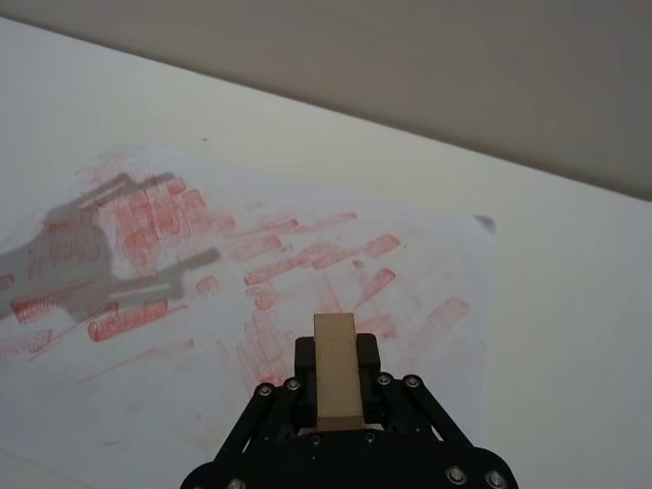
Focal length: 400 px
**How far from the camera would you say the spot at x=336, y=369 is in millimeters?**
about 158 millimeters

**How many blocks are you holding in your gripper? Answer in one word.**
One

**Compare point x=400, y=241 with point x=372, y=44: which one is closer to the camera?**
point x=400, y=241

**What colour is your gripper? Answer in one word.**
Black

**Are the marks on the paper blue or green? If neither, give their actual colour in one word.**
Red

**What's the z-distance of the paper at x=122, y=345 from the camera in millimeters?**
about 206 millimeters

